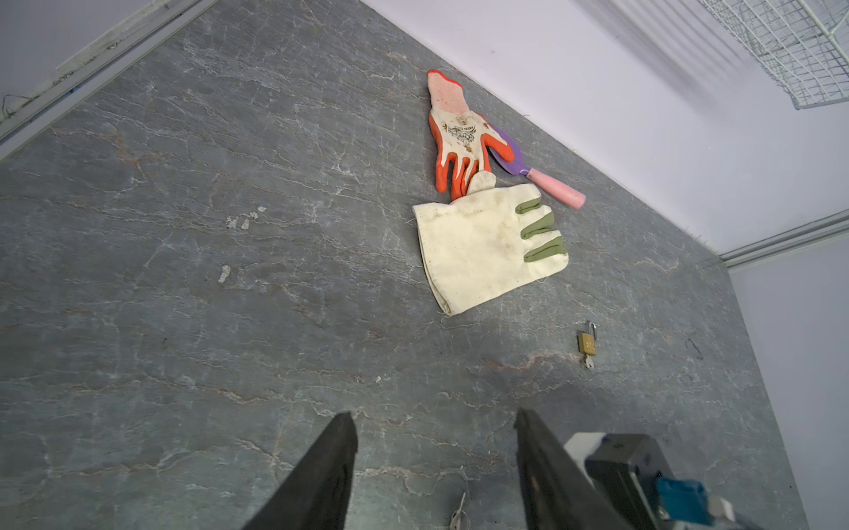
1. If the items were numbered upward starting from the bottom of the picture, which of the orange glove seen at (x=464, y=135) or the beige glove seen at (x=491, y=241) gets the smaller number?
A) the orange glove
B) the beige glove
B)
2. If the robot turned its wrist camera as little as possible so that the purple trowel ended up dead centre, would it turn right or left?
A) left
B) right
B)
